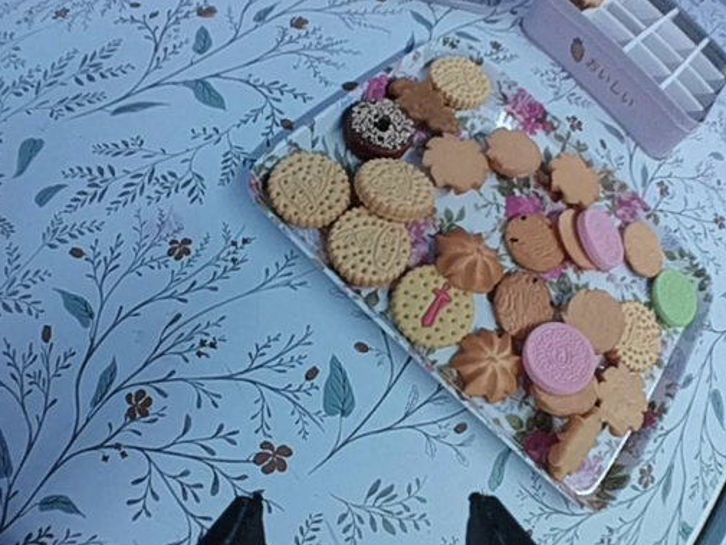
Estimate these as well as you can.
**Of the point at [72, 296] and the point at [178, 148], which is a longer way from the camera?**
the point at [178, 148]

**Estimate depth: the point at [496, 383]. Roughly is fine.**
10 inches

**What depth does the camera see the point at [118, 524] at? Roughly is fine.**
8 inches

